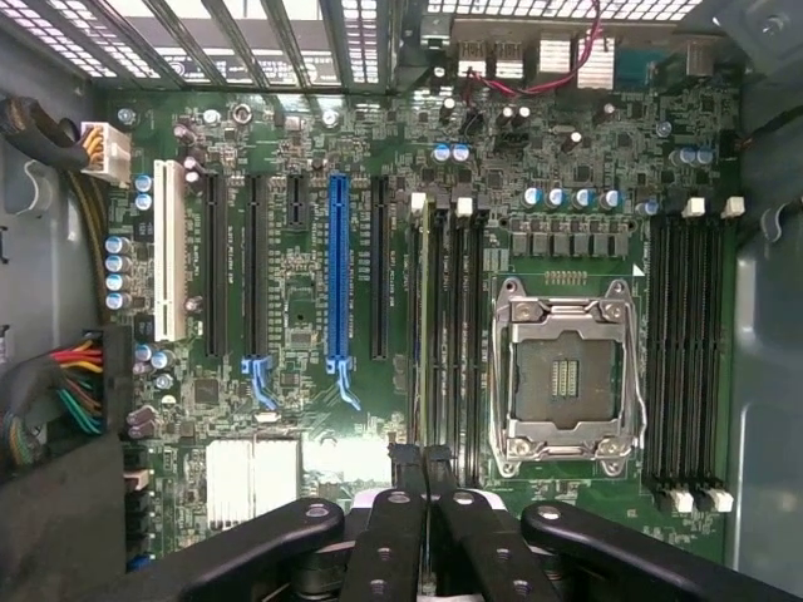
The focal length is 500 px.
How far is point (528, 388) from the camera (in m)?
0.252
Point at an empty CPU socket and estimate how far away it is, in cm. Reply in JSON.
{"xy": [565, 378], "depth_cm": 25.2}
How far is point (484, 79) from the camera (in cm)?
23.7
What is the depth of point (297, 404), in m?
0.250
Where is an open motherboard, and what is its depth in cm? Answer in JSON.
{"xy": [301, 329], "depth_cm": 24.9}
